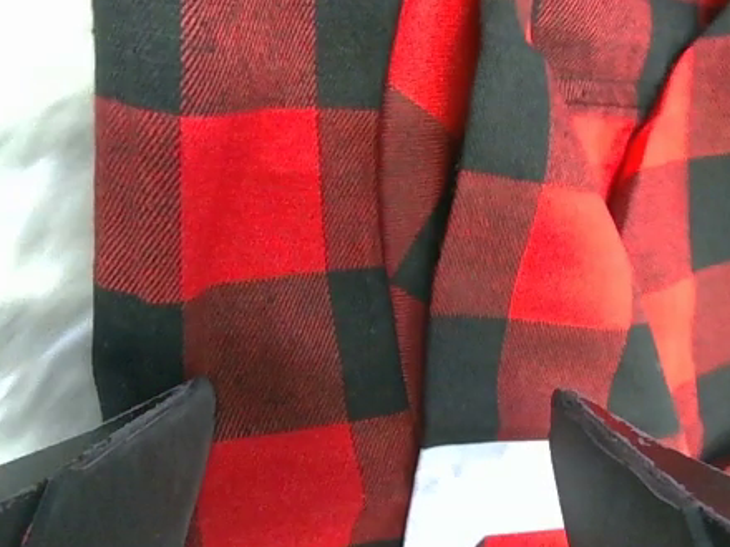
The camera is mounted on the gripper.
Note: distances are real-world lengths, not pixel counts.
The segment joining the point at (14, 517) and the point at (478, 110) has a length of 4.9 inches.
The segment joining the point at (133, 203) and the point at (75, 367) has a length of 1.5 inches.
The segment joining the point at (467, 443) and the point at (143, 297) has a length of 3.5 inches.
The distance between the camera and the point at (143, 297) comes out to 5.3 inches.
